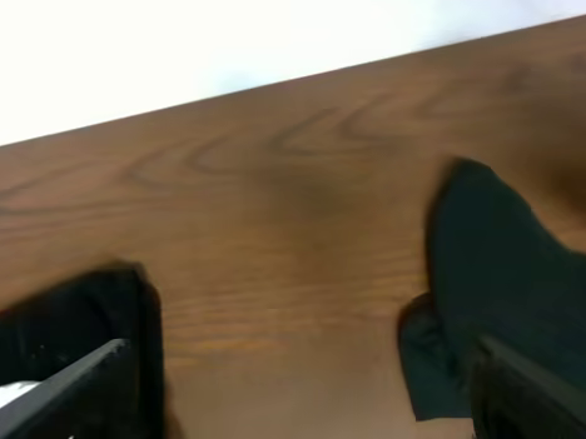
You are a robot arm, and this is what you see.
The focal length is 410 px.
Prompt: distance from fingertips to the black fabric seen at 522,290? Answer in a sentence.
Response: The black fabric seen at 522,290 is located 41.4 centimetres from the end effector's fingertips.

